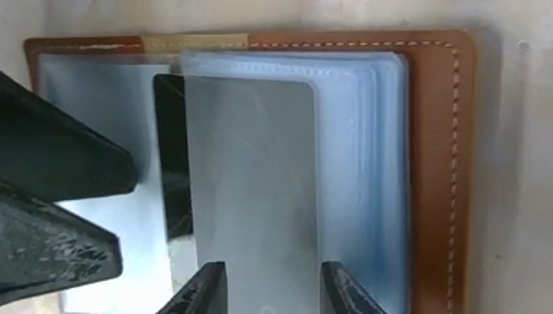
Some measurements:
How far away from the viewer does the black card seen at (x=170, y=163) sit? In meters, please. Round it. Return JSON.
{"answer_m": 0.18}

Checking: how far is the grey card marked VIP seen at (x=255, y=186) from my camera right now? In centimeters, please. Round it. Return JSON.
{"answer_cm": 16}

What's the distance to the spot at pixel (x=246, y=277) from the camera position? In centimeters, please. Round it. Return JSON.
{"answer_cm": 17}

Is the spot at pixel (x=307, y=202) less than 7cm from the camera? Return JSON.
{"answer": false}

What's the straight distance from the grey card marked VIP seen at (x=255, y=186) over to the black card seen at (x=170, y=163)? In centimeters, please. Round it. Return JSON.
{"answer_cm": 3}

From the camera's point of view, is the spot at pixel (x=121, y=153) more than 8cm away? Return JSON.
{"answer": true}

